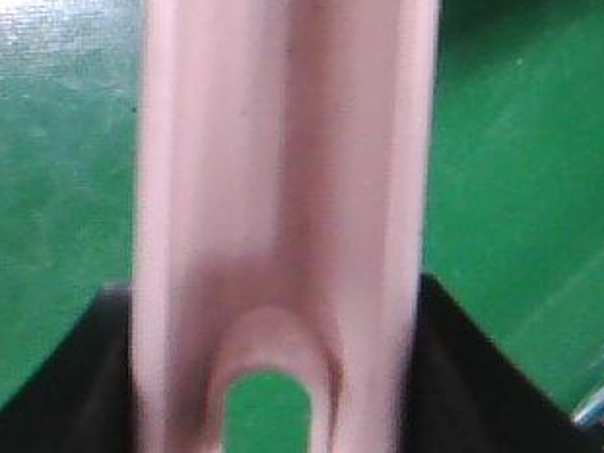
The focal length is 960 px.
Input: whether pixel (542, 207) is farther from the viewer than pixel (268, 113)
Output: yes
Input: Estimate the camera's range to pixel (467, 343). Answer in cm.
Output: 10.1 cm
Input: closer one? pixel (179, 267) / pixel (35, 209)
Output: pixel (179, 267)
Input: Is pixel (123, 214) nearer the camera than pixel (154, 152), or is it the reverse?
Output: pixel (154, 152)
